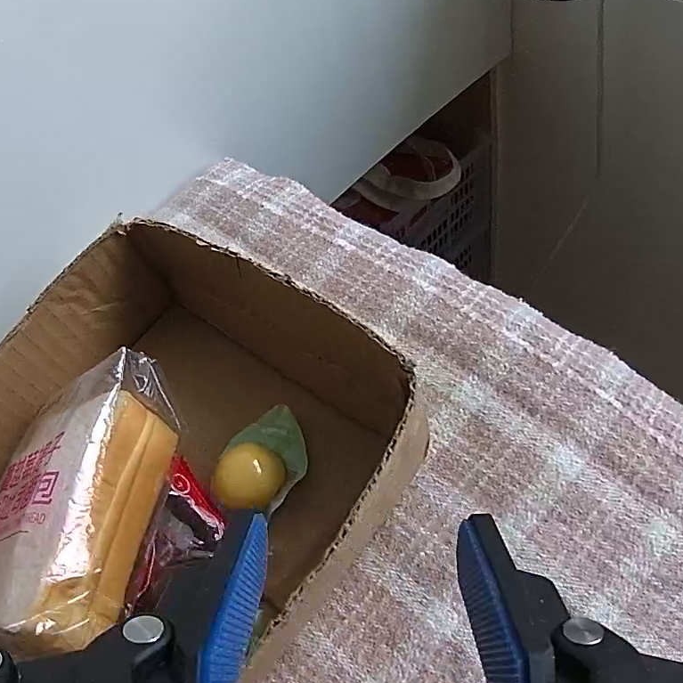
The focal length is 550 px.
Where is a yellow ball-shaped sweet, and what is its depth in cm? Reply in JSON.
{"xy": [251, 473], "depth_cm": 20.2}
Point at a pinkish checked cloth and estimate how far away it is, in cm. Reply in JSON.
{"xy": [662, 533], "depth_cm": 18.3}
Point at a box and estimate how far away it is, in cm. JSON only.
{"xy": [236, 337], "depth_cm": 25.0}
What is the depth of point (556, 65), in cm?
48.2
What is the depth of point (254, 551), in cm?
10.6
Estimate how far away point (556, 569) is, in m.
0.187
